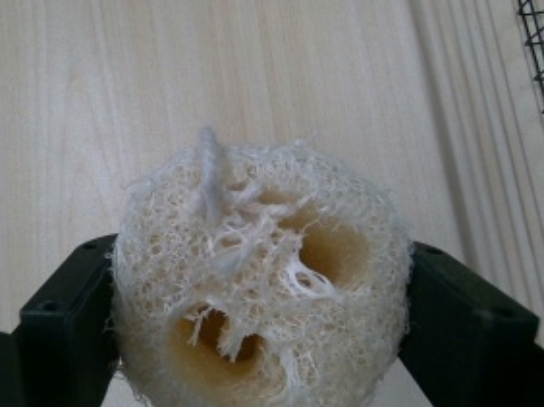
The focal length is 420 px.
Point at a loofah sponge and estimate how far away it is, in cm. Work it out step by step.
Position in the image: (261, 255)
Opposite edges: (113, 275), (406, 317)
Span in the image = sqrt((406 - 113)^2 + (317 - 275)^2) = 296 px
Actual span ≈ 5.7 cm
Distance from the camera = focal length * actual span / span in the image = 420 * 5.7 / 296 = 8.1 cm
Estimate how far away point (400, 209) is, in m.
0.156
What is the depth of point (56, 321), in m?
0.067
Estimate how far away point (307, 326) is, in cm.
7.5
